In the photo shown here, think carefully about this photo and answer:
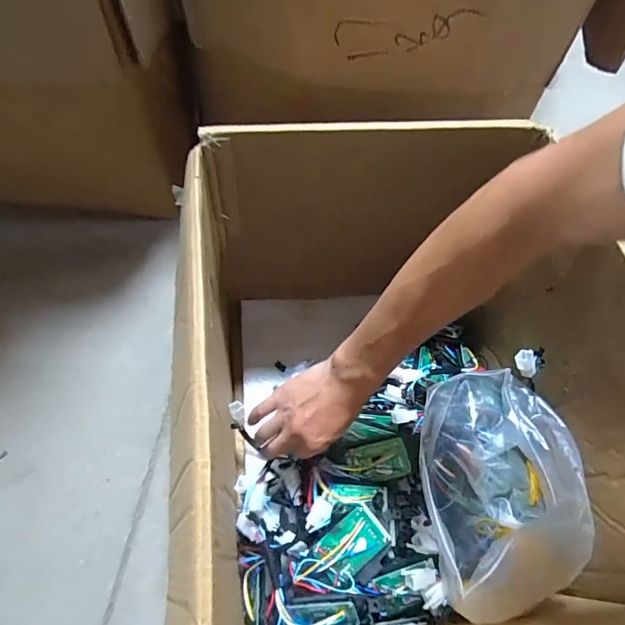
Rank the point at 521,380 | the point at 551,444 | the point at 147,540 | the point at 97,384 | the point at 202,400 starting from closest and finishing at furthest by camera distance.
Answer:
the point at 202,400
the point at 551,444
the point at 521,380
the point at 147,540
the point at 97,384

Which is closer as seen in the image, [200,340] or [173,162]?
[200,340]

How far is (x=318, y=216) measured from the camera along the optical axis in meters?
0.671

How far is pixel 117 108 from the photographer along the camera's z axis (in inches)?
24.70

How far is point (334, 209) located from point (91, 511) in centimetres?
55.7

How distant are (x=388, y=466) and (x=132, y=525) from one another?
0.363 meters

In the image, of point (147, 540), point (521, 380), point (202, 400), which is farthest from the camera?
point (147, 540)

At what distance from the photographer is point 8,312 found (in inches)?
27.51

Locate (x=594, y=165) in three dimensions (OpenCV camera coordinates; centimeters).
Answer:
(18.2, -9.5, 27.7)

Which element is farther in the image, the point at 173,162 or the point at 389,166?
the point at 173,162

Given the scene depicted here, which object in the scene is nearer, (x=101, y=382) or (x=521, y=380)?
(x=521, y=380)

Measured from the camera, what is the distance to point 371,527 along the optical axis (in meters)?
0.500

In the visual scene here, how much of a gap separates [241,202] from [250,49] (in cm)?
22.0

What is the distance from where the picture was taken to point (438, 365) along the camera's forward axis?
0.643 metres

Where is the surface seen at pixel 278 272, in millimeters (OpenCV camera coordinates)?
(-58, -69, 745)

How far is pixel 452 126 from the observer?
1.589 feet

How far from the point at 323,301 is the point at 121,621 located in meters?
0.541

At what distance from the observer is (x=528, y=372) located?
51.5cm

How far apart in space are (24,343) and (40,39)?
1.429ft

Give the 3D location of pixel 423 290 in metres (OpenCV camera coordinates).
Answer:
(0.098, -0.019, 0.380)

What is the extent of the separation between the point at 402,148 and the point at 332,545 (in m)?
0.499

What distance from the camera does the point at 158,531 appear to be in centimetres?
58.9

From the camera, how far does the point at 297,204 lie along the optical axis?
0.655 meters
